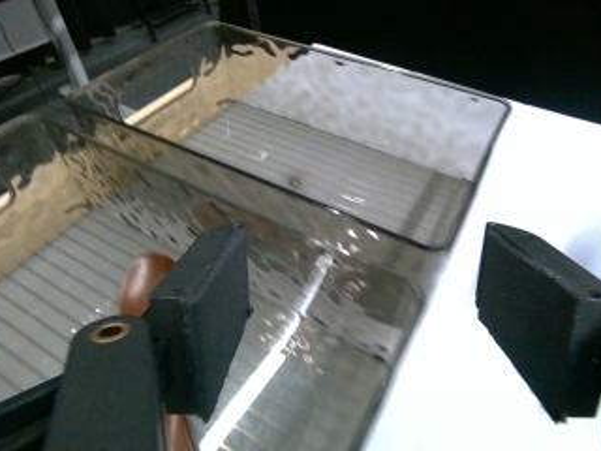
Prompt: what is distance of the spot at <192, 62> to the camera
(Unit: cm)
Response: 35.8 cm.

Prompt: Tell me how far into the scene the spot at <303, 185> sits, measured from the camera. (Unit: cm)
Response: 32.3 cm.

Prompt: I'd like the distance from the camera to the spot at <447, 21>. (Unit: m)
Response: 0.828 m.

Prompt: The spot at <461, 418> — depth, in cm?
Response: 20.4 cm.

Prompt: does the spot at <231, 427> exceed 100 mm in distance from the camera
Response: Yes.

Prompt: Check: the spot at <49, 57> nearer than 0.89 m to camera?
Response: No.

